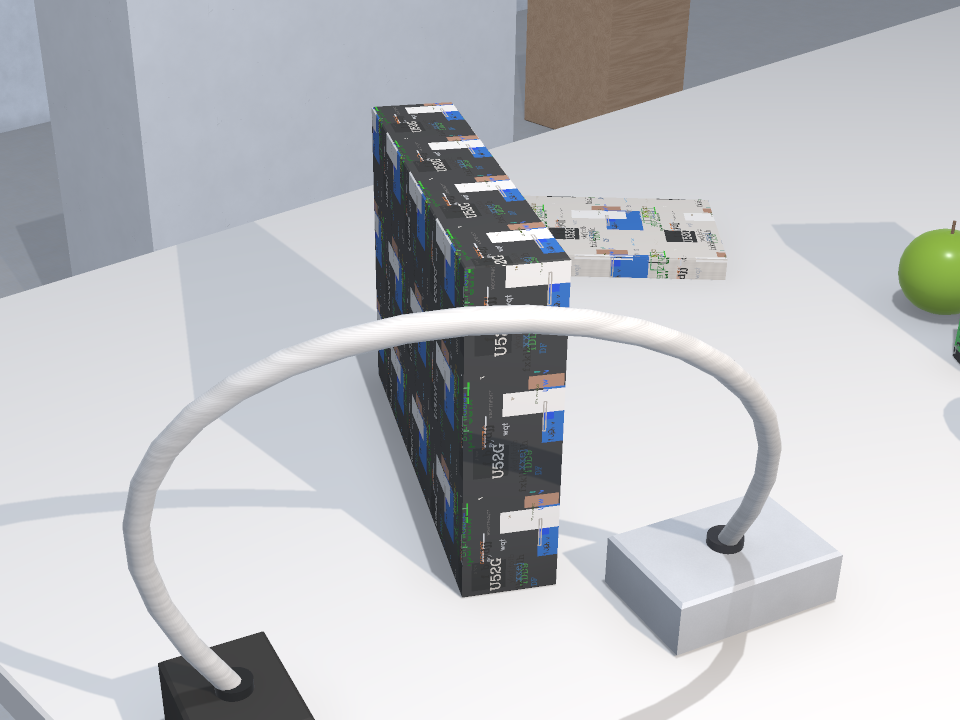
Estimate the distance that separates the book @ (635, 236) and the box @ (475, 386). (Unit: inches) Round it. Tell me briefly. Around 20 in.
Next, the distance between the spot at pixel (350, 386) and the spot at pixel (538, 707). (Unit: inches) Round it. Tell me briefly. roughly 14 in
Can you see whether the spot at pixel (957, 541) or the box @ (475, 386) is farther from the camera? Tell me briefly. The spot at pixel (957, 541), I'd say.
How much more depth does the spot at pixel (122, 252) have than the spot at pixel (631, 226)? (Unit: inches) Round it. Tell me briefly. 43 in, approximately.
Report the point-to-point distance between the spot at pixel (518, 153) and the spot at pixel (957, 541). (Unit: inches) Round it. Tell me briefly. ~28 in
